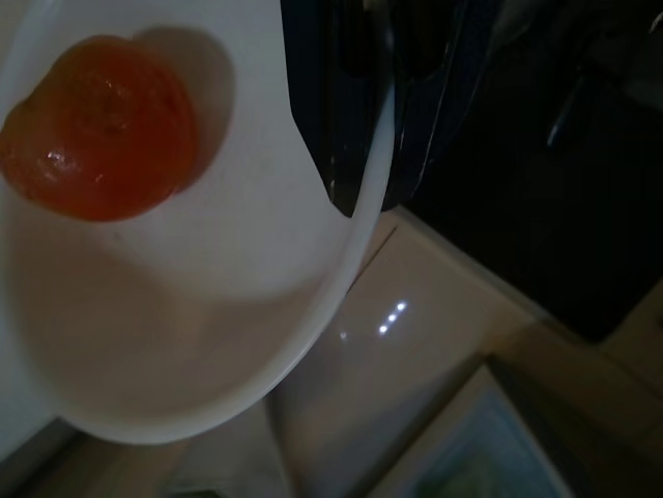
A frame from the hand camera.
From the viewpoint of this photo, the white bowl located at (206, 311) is 14.0 centimeters away.
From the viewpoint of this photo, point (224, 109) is 14.0 centimeters away.
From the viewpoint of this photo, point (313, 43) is 6.2 centimeters away.
